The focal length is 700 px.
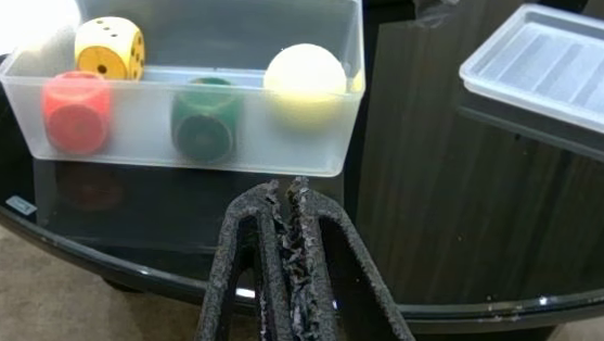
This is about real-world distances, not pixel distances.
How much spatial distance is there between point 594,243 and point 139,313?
25.34 inches

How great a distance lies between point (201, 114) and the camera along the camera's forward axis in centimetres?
50.7

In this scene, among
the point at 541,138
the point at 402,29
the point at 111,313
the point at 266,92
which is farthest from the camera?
the point at 111,313

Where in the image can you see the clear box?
(223, 21)

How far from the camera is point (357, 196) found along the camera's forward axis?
20.75 inches

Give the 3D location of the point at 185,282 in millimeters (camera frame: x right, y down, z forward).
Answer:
(-73, 70, 439)

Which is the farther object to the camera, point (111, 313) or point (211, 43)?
point (111, 313)

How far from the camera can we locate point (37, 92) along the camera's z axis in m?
0.501

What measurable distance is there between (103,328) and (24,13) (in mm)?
448

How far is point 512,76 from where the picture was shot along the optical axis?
0.662 m

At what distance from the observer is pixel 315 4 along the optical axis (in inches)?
24.47

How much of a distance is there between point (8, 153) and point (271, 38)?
0.247 m

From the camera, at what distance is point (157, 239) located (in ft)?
1.552

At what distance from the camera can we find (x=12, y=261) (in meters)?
1.031

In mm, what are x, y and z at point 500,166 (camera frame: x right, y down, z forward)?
(150, -2, 566)

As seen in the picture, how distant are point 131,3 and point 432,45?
29.0 cm

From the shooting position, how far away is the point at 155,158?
0.536 metres

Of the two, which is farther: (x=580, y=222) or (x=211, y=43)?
(x=211, y=43)
